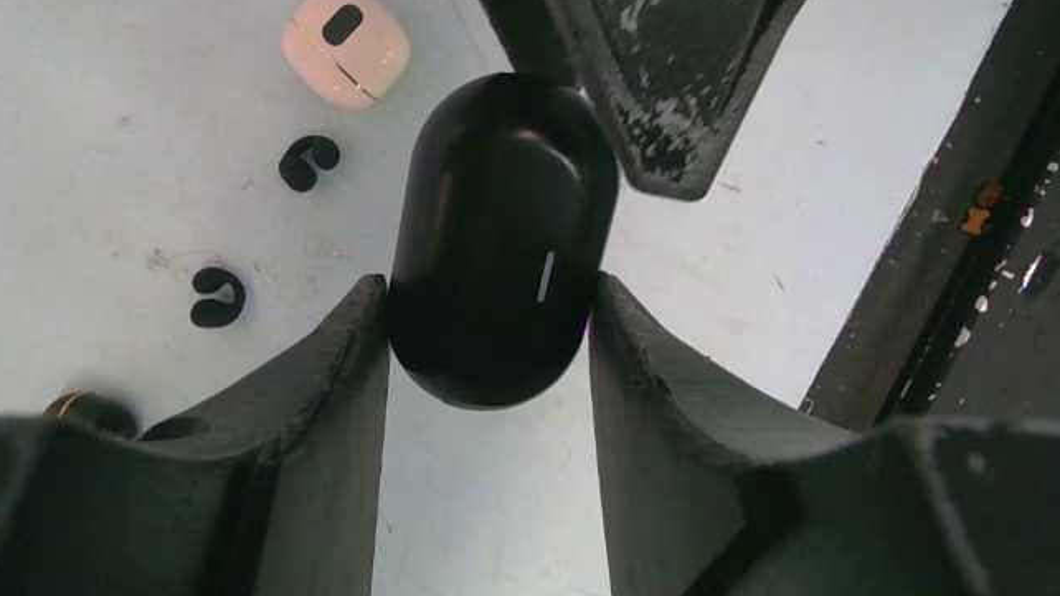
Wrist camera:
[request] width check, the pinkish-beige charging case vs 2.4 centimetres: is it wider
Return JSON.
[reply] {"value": true}
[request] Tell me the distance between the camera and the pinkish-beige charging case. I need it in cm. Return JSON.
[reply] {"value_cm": 29.0}
